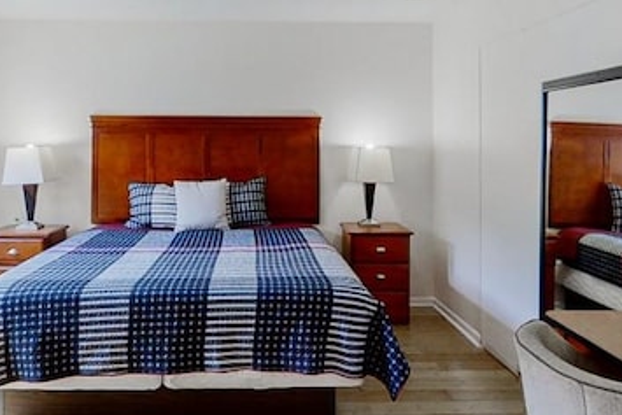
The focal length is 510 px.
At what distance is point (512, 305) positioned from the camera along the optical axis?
3.41 meters

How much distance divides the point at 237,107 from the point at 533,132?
86.0 inches

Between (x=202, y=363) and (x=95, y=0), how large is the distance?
2.64 m

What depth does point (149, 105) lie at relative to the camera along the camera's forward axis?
13.4ft

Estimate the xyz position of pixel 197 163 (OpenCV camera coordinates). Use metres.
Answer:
(-0.95, -0.37, 4.14)

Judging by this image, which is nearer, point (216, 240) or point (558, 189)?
point (558, 189)

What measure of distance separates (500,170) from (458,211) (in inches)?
29.1

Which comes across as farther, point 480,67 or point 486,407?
point 480,67

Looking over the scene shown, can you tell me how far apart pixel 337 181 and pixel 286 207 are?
0.49m

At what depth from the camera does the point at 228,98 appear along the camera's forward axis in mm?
4221

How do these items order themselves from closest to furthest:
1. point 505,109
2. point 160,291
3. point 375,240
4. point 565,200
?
point 160,291 < point 565,200 < point 505,109 < point 375,240

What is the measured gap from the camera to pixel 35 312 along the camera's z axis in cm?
211

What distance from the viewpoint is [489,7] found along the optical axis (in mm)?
3565

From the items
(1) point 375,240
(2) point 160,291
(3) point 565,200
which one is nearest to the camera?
(2) point 160,291

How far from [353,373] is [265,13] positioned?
2.75m

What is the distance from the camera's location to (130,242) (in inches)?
130

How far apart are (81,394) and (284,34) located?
10.3 ft

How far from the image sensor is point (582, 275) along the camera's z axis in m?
2.80

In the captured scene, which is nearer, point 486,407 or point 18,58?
point 486,407

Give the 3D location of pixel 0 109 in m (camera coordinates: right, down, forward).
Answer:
(-2.59, -0.81, 3.85)

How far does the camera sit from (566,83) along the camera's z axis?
109 inches

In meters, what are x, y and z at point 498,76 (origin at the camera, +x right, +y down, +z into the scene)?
(1.14, -0.84, 3.46)

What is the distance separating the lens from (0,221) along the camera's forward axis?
13.0ft
